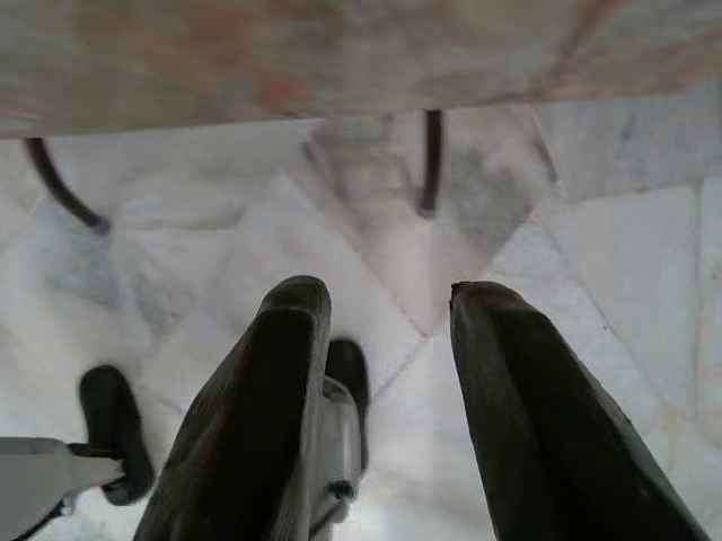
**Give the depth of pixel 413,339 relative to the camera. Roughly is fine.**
It's roughly 25 inches from the lens.

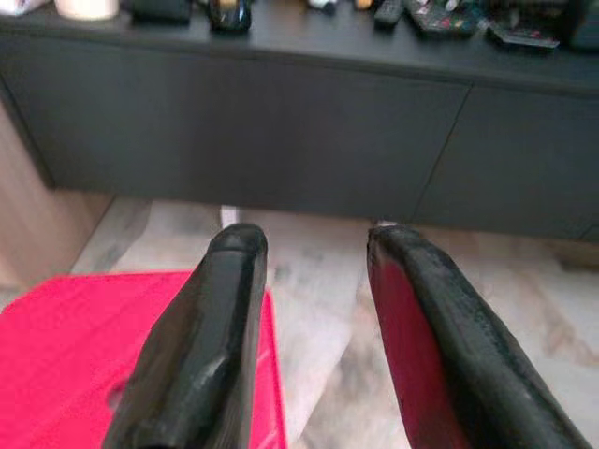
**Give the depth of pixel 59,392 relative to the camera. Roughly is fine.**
It's roughly 12 inches from the lens.

